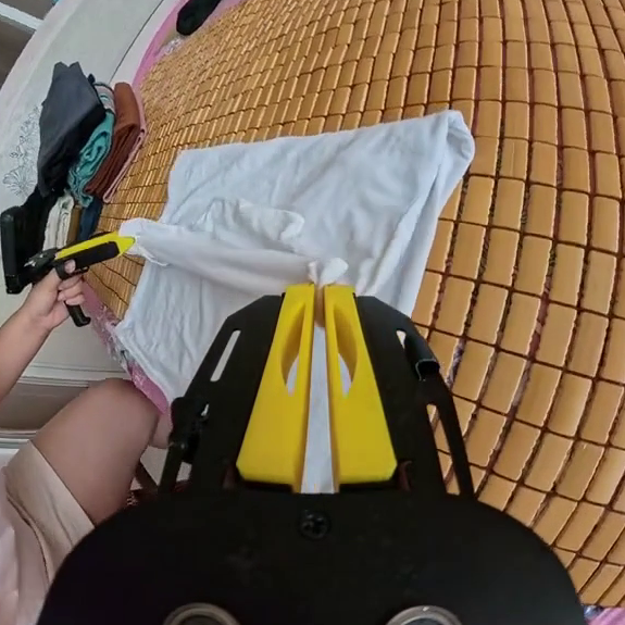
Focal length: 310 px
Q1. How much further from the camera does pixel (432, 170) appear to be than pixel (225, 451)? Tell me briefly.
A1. It's 12.3 centimeters farther away.

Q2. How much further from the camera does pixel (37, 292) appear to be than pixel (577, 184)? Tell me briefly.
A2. It's 15.0 centimeters farther away.

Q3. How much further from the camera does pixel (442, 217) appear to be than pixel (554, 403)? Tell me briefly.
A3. It's 4.9 centimeters farther away.

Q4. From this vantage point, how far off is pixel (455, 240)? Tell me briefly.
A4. Estimated at 18.0 centimeters.

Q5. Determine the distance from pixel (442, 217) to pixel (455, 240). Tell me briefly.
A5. About 1.9 centimeters.

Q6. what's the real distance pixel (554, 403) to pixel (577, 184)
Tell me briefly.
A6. Looks like 13.4 centimeters.

